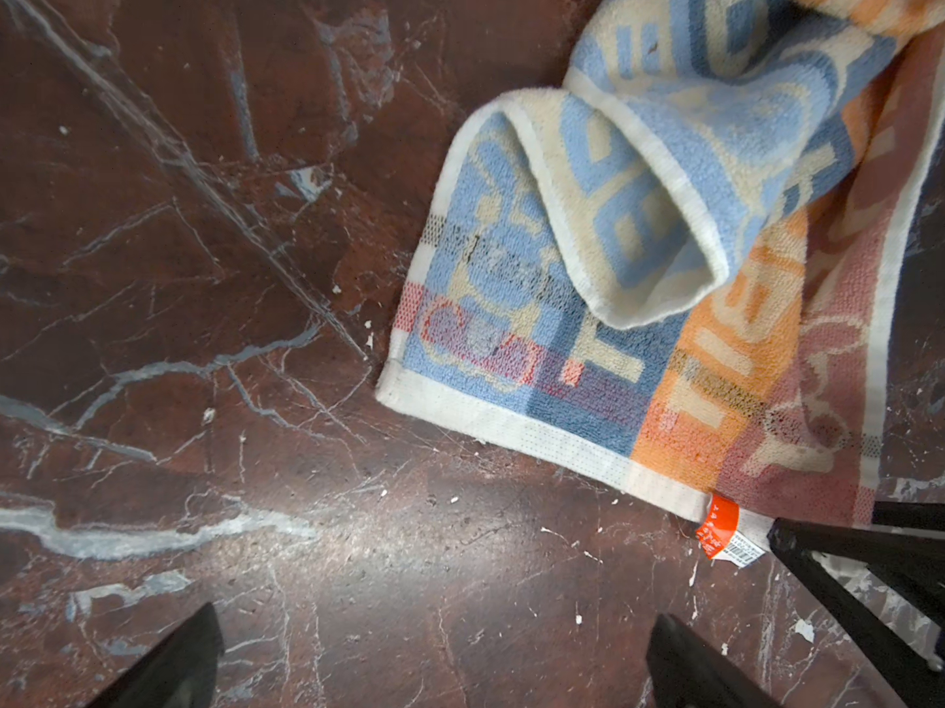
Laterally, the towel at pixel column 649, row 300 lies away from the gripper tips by 9 cm right.
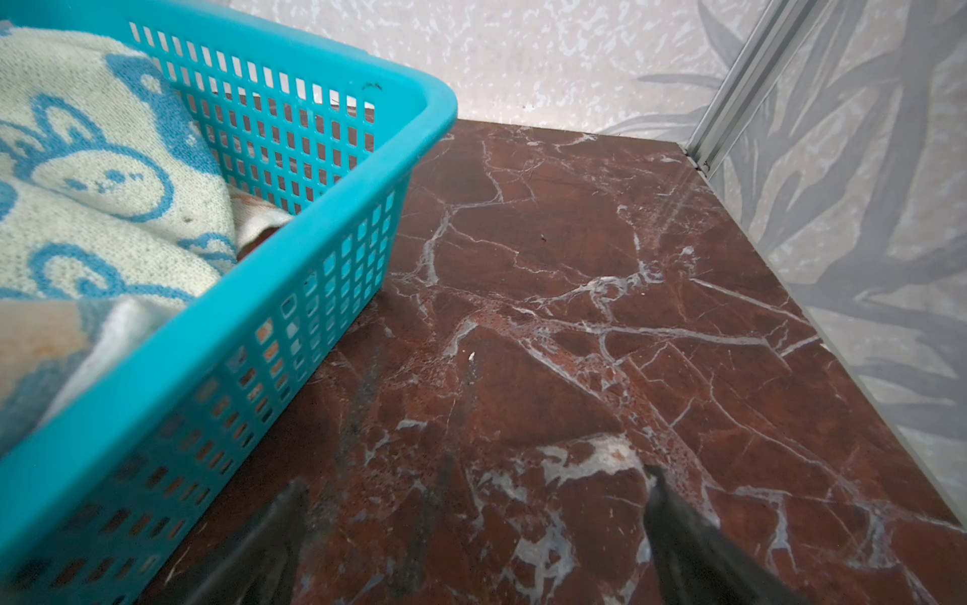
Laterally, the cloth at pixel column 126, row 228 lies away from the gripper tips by 13 cm left.
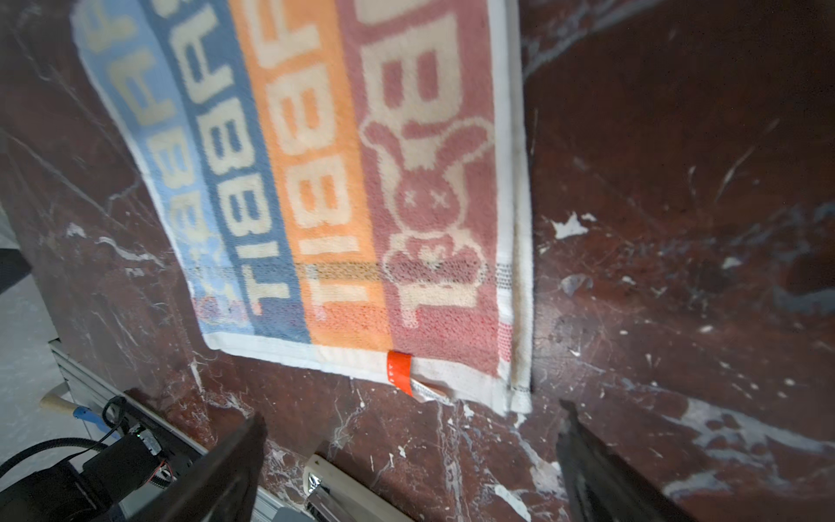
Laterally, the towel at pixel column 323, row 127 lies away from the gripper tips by 4 cm left.
